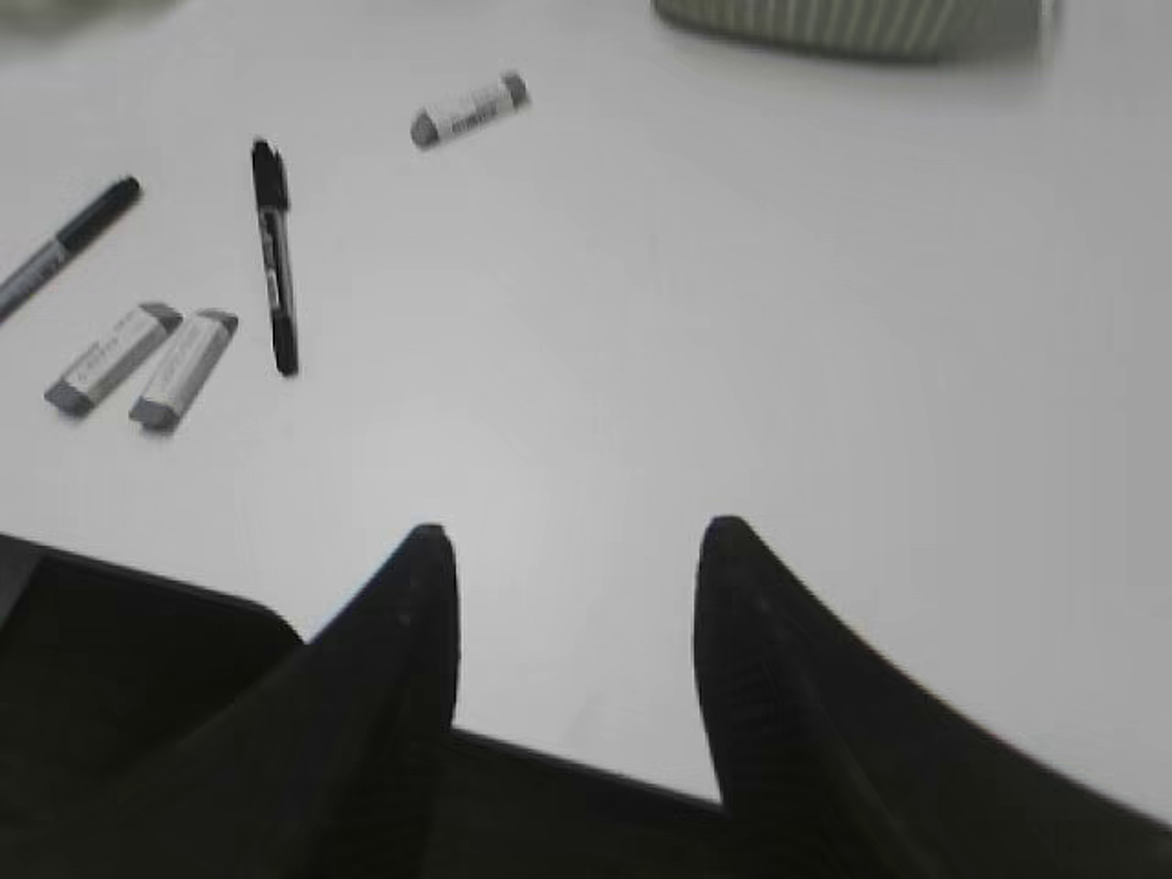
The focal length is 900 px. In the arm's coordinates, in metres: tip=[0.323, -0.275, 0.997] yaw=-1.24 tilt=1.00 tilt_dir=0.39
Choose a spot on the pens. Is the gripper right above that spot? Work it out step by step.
Pens: pixel (275, 279)
Going straight down, the gripper lands at: (634, 825)
Offset right in the image ≈ -0.152 m
Offset up in the image ≈ 0.229 m
Image right, in the arm's axes = (cos(yaw), sin(yaw)) = (cos(-1.24), sin(-1.24)) = (0.325, -0.946)
Image up, in the arm's axes = (-sin(yaw), cos(yaw)) = (0.946, 0.325)
Move = offset right · image right + offset up · image up = -0.152 · (0.325, -0.946) + 0.229 · (0.946, 0.325) = (0.167, 0.218) m
Goal = tip + move = (0.323, -0.275) + (0.167, 0.218) = (0.490, -0.057) m
Distance to move = √(0.167² + 0.218²) = 0.275 m
Lined up (within 0.02 m)? 0.275 ≥ 0.02, so no
